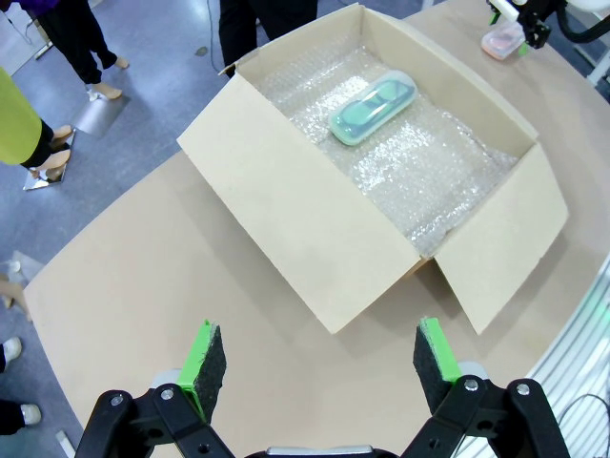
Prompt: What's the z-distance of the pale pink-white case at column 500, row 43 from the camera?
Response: It's roughly 554 mm from the lens.

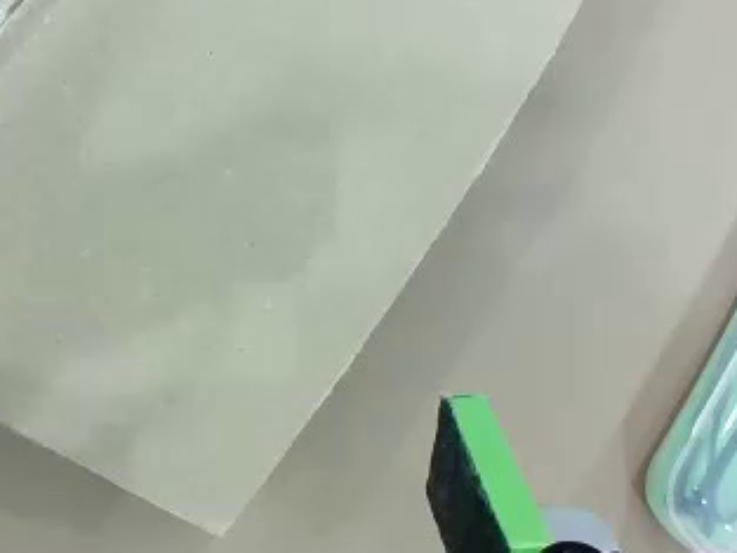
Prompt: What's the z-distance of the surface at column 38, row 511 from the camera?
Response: It's roughly 225 mm from the lens.

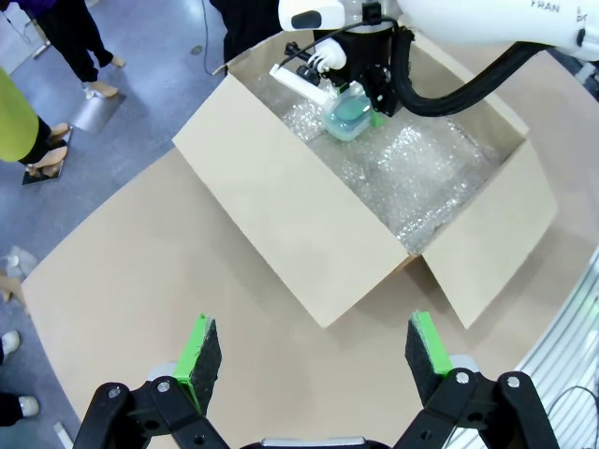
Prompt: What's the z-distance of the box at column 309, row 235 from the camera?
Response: It's roughly 379 mm from the lens.

